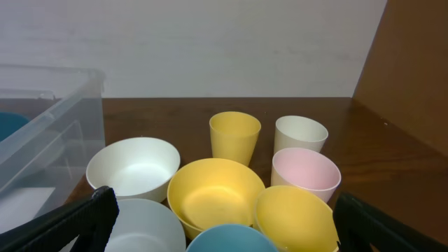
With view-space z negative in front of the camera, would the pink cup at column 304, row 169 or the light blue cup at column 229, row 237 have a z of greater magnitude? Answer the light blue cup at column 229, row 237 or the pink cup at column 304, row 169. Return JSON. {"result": "the pink cup"}
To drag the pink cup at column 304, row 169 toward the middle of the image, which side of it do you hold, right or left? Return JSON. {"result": "left"}
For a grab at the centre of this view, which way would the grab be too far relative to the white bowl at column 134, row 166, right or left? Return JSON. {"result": "right"}
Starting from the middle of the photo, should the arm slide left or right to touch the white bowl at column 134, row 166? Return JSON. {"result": "left"}
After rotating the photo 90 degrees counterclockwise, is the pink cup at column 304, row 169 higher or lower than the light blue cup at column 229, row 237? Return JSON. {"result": "higher"}
